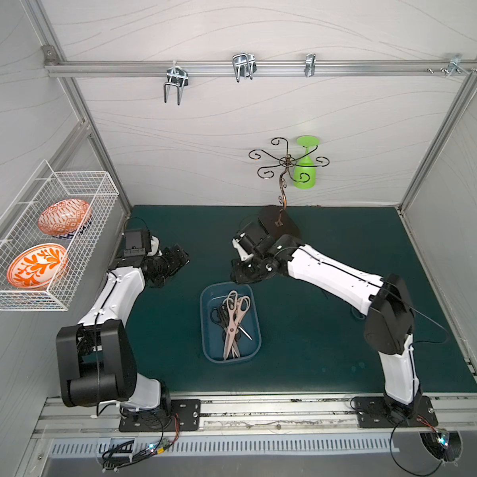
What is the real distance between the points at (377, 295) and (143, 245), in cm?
54.0
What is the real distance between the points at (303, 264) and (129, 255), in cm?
41.5
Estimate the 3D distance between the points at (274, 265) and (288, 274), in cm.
3.9
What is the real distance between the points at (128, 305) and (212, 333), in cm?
38.9
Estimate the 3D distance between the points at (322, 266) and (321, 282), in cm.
3.1
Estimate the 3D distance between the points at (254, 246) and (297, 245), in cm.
9.9
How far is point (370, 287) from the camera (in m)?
0.521
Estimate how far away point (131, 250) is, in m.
0.696
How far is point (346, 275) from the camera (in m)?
0.547
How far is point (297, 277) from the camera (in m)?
0.606
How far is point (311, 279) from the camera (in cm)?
58.5
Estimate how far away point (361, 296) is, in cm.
51.2
